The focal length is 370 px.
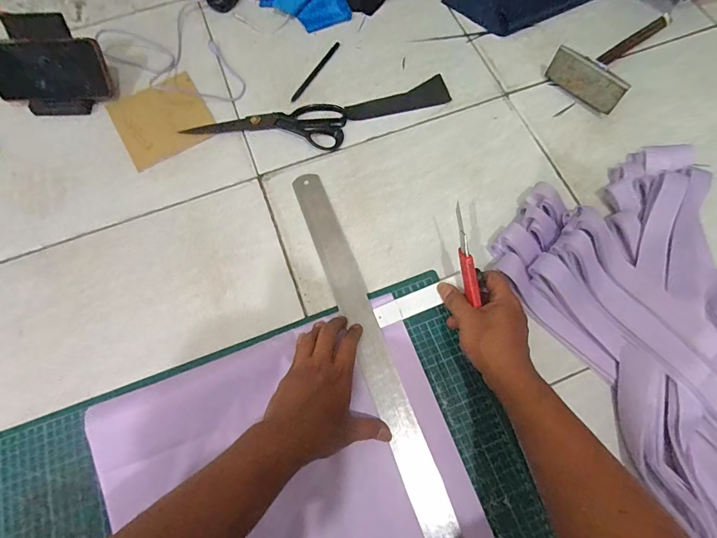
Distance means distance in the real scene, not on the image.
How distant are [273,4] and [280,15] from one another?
0.03m

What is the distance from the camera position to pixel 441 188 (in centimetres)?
52.0

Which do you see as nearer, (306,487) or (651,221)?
(306,487)

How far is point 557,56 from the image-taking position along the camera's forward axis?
551mm

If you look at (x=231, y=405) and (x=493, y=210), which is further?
(x=493, y=210)

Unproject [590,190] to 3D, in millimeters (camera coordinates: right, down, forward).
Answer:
(318, -108, 510)

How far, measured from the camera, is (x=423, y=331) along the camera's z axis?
1.481 feet

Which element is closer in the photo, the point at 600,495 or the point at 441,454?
the point at 600,495

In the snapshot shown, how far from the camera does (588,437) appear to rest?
28.4cm

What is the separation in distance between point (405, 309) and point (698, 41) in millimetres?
663

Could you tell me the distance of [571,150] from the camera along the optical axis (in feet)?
1.76

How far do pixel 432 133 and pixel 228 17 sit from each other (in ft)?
1.33

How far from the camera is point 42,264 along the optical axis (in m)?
0.49

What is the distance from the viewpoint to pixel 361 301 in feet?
1.51

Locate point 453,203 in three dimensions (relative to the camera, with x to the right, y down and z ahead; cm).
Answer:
(13.0, -9.0, 50.9)

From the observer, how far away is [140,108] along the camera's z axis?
57.1cm

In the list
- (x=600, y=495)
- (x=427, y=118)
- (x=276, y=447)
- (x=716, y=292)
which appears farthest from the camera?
(x=427, y=118)

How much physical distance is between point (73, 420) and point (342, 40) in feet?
2.16

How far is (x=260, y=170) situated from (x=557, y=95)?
46.4cm

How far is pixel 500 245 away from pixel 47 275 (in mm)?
586

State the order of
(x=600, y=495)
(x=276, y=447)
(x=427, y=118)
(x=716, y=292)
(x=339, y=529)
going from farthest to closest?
(x=427, y=118) → (x=716, y=292) → (x=339, y=529) → (x=276, y=447) → (x=600, y=495)

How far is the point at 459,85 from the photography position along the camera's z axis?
0.58 metres

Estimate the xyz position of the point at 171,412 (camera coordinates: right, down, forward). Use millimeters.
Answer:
(-204, 156, 406)
